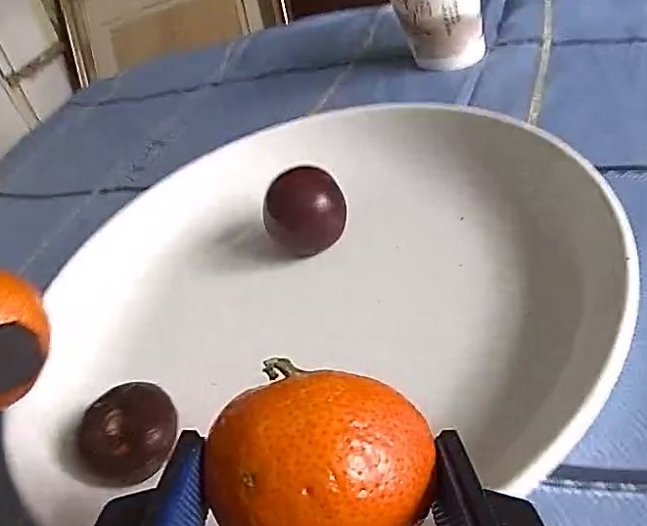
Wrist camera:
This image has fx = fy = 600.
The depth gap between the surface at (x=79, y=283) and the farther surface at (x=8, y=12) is 104.8 cm.
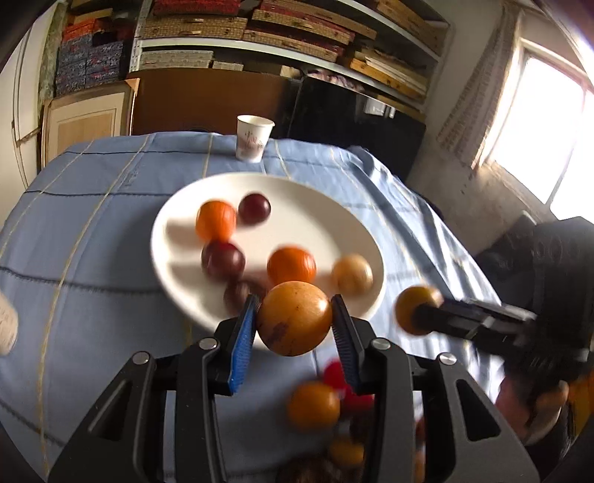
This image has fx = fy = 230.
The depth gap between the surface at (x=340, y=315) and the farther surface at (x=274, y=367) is 6.8 cm.
